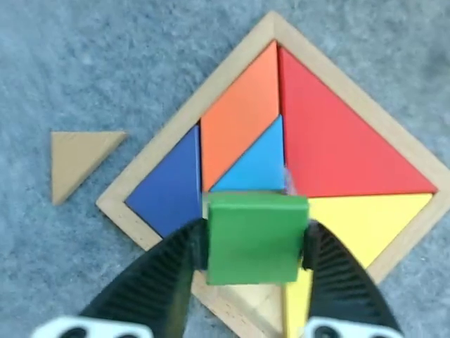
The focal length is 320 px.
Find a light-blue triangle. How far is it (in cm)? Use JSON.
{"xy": [256, 169], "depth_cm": 14.2}
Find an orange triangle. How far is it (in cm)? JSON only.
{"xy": [238, 120], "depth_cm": 14.2}
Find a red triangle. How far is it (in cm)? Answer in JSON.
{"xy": [338, 141], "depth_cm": 14.2}
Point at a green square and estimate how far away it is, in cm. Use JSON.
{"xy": [256, 243], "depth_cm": 11.7}
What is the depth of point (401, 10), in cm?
15.1
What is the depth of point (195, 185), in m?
0.14
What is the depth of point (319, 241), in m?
0.11
